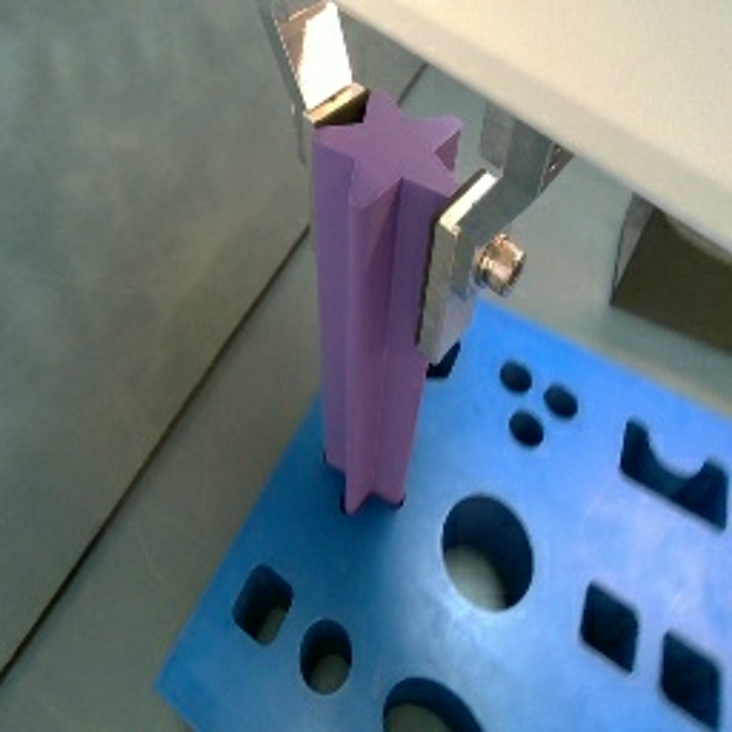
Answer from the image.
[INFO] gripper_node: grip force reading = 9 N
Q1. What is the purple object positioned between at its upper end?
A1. Two metal gripper fingers

Q2. what depth is the blue block located at (544, 679) at
A2. roughly 184 millimeters

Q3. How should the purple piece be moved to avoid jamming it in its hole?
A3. Keep it upright and aligned with the hole, and move it straight up or down.

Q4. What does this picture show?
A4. A metal gripper holds a purple star-shaped peg upright at a blue board with holes of various shapes.

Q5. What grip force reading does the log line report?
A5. The log reports a grip force of 9 N.

Q6. Is it more than 100 millimeters from the camera to pixel (233, 481)?
A6. yes

